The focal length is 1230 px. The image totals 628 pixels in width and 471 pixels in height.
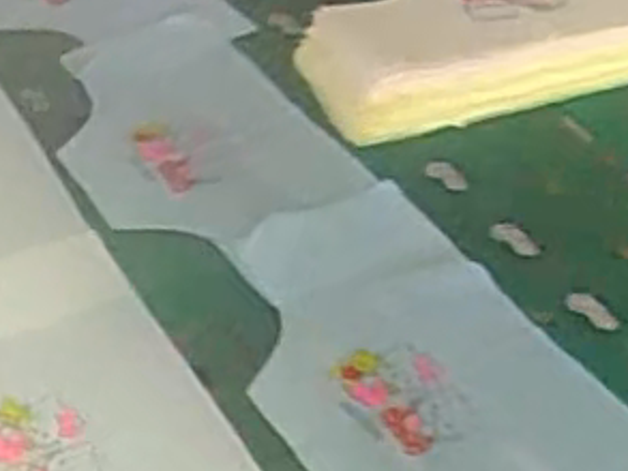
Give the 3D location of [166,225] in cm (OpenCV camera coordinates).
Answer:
(-9.6, -0.6, 80.3)

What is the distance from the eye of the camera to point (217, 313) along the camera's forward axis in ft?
2.378

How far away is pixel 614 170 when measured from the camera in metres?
0.865

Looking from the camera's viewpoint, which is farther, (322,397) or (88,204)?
(88,204)

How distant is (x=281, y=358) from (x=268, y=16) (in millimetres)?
399

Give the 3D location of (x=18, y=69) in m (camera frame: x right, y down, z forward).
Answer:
(-0.227, -0.126, 0.967)

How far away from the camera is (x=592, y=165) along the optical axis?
0.890 m

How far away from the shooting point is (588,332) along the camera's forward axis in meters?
0.710

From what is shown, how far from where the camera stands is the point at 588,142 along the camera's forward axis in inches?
36.14

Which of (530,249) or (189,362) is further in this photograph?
(530,249)

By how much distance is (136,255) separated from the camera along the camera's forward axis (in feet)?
2.571

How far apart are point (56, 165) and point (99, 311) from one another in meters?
0.175

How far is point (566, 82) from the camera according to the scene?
91.6 cm

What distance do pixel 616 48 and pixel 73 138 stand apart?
39.8 centimetres

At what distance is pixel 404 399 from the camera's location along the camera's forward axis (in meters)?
0.669

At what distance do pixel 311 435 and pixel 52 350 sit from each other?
0.162m

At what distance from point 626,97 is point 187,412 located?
1.461 feet

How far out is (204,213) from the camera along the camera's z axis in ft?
2.656

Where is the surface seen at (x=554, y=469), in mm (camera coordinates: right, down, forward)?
(123, 120, 625)

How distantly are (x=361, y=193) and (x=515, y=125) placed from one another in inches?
6.28
